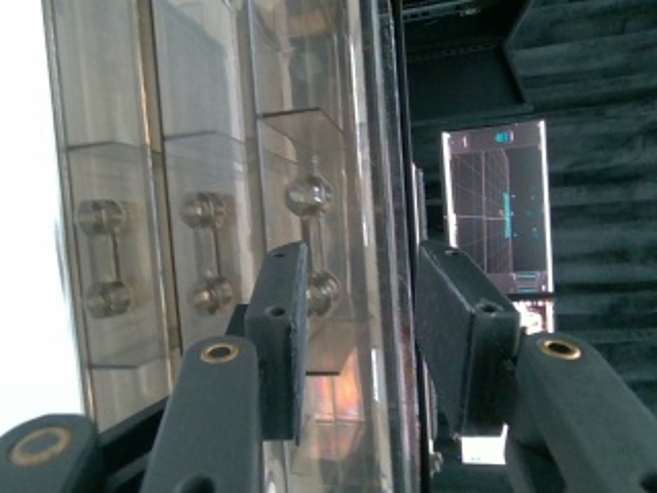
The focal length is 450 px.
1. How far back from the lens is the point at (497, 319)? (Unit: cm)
Approx. 7.2 cm.
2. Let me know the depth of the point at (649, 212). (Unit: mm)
Approx. 1692 mm.
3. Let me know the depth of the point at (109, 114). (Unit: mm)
Approx. 120 mm.
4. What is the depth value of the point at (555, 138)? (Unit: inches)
Approx. 67.4 in.
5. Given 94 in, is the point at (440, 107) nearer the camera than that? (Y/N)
Y.
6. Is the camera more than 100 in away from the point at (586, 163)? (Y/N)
N.
